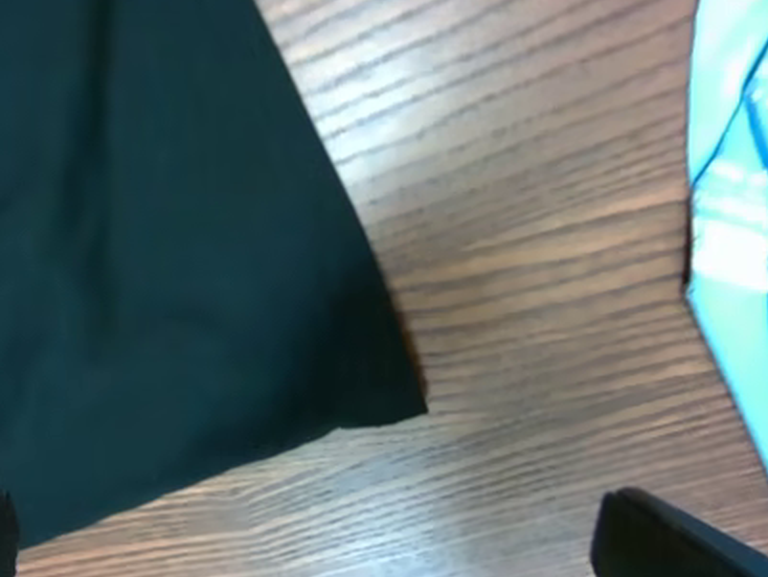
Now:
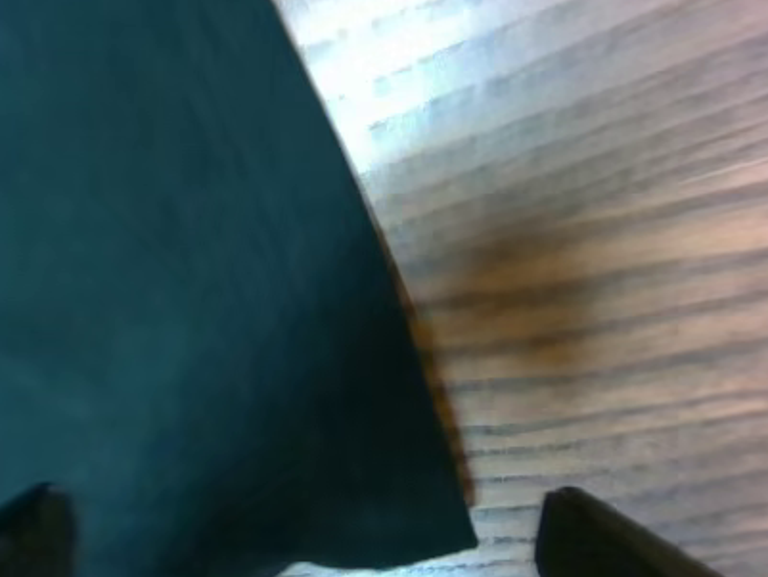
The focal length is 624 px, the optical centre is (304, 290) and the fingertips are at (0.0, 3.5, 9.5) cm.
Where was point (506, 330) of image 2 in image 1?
[438, 302]
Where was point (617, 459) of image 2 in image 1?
[496, 366]
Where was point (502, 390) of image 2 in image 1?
[439, 333]
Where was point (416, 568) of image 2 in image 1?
[396, 430]
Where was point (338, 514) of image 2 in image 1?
[355, 397]
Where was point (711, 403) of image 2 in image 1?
[540, 335]
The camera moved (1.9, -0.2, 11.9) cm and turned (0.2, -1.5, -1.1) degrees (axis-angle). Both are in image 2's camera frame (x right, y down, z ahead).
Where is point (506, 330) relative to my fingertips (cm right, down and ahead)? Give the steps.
Same point in image 1: (438, 302)
Lens distortion: small
With the camera's turn undone = (438, 302) rotated by (-0.2, 1.5, 1.1) degrees = (455, 307)
Disparity in x = 455 − 506 = -51 px
Pixels from centre = 455 − 304 = 151 px
Depth = (focal length × move right − pixels from centre × move ahead) / disparity = (624 × 1.9 − 151 × 11.9) / (-51) = (1185.6 − 1796.9) / (-51) = -611.3 / (-51) = 12.0 cm
Right of the camera = (x − centre x) × depth / focal length = (506 − 304) × 12.0 / 624 = 3.9 cm
Down from the camera = (y − centre y) × depth / focal length = (330 − 290) × 12.0 / 624 = 0.8 cm
From the fingertips = (right, down, depth) − fingertips = (3.9, 0.8, 12.0) − (0.0, 3.5, 9.5) = (3.9, -2.7, 2.5) cm
Would closing now pinch that exact spot? no
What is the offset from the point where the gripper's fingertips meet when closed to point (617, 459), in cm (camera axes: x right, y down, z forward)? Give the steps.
Same point in image 1: (496, 366)
Lens distortion: small
With the camera's turn undone = (496, 366) rotated by (-0.2, 1.5, 1.1) degrees = (513, 373)
Disparity in x = 513 − 617 = -104 px
Pixels from centre = 513 − 304 = 209 px
Depth = (focal length × move right − pixels from centre × move ahead) / disparity = (624 × 1.9 − 209 × 11.9) / (-104) = (1185.6 − 2487.1) / (-104) = -1301.5 / (-104) = 12.5 cm
Right of the camera = (x − centre x) × depth / focal length = (617 − 304) × 12.5 / 624 = 6.3 cm
Down from the camera = (y − centre y) × depth / focal length = (459 − 290) × 12.5 / 624 = 3.4 cm
From the fingertips = (right, down, depth) − fingertips = (6.3, 3.4, 12.5) − (0.0, 3.5, 9.5) = (6.3, -0.1, 3.0) cm
Would closing now pinch that exact spot? no
